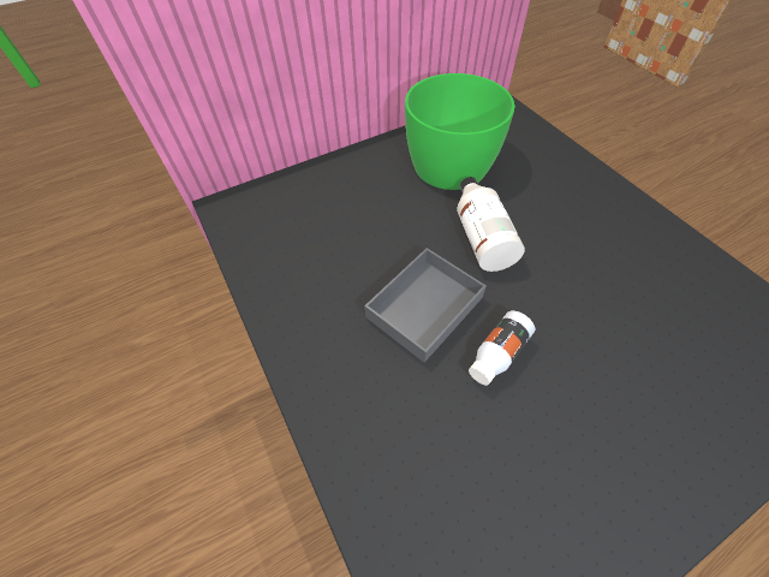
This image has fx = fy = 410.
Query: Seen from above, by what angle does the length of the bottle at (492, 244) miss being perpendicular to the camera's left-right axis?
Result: 10 deg
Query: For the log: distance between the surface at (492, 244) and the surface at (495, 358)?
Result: 169 mm
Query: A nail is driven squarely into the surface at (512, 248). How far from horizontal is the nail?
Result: 1 deg
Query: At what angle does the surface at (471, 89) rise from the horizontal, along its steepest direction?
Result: 88 deg
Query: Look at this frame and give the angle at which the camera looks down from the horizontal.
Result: 55 deg
